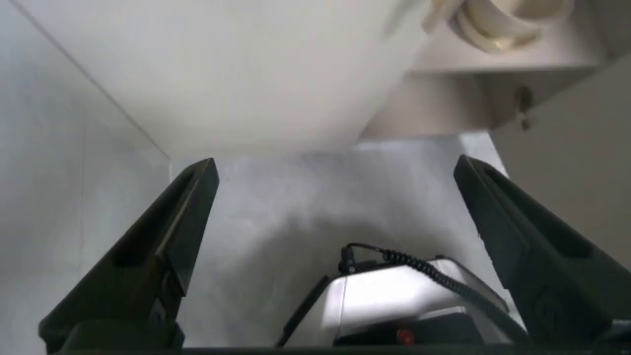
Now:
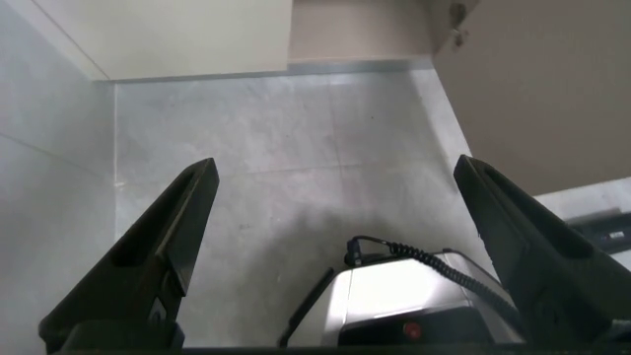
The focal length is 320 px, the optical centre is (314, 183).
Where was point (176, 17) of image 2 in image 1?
[264, 124]
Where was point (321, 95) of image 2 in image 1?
[375, 164]
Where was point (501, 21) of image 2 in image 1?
[584, 120]
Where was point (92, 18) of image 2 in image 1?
[178, 129]
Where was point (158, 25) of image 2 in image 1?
[242, 130]
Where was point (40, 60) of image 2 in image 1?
[120, 169]
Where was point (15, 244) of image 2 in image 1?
out of view
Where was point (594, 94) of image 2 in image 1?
out of view
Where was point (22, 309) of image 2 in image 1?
out of view
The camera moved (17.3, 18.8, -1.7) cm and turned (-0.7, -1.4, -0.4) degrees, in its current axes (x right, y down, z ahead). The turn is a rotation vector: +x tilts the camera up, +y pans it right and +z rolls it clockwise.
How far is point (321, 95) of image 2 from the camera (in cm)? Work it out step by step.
Same point in image 1: (375, 164)
Lens distortion: small
Without the rotation = (375, 164) rotated by (0.7, 1.4, 0.4) degrees = (383, 160)
Shift in y = 160 - 95 = 65 px
Pixels from centre = 160 - 183 = -23 px
Depth = (focal length × move down - pixels from centre × move ahead) / shift = (320 × 18.8 - (-23) × (-1.7)) / 65 = (6016 - 39.1) / 65 = 5976.9 / 65 = 92.0 cm
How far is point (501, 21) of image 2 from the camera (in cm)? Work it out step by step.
Same point in image 1: (584, 120)
Lens distortion: small
Without the rotation = (584, 120) rotated by (0.7, 1.4, 0.4) degrees = (599, 116)
Shift in x = 599 - 501 = 98 px
Pixels from centre = 599 - 314 = 285 px
Depth = (focal length × move right - pixels from centre × move ahead) / shift = (320 × 17.3 - 285 × (-1.7)) / 98 = (5536 - (-484.5)) / 98 = 6020.5 / 98 = 61.4 cm
